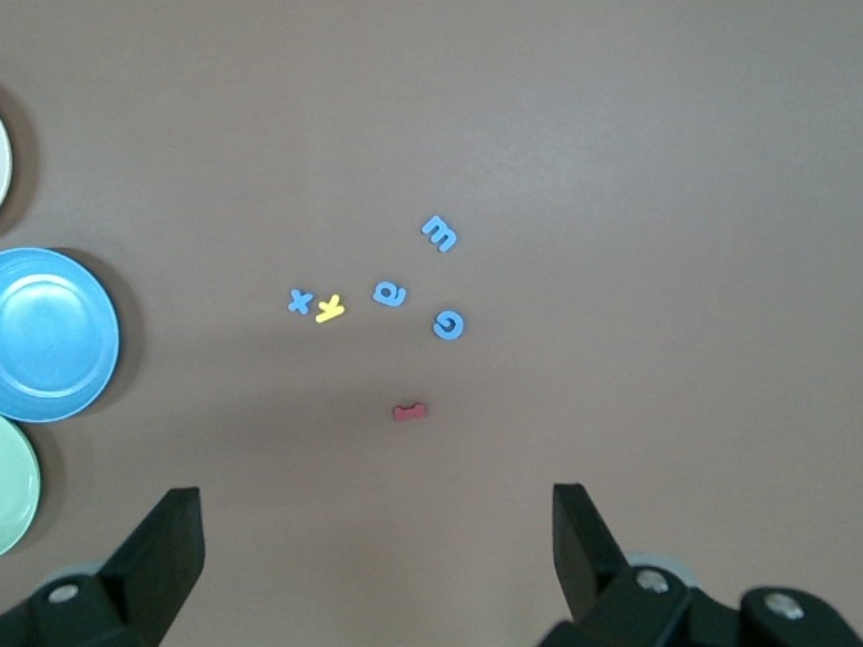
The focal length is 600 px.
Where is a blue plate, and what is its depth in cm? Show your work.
Location: (31, 316)
Edge pixels: (33, 248), (33, 421)
Span in the image = 421 - 248 = 173 px
True span ≈ 19.6 cm
Distance from the camera = focal length · true span / span in the image = 600 · 19.6 / 173 = 68.0 cm
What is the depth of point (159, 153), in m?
0.664
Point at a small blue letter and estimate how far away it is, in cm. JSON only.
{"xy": [441, 234], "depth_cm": 65.2}
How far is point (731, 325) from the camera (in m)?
0.649
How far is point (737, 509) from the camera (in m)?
0.666
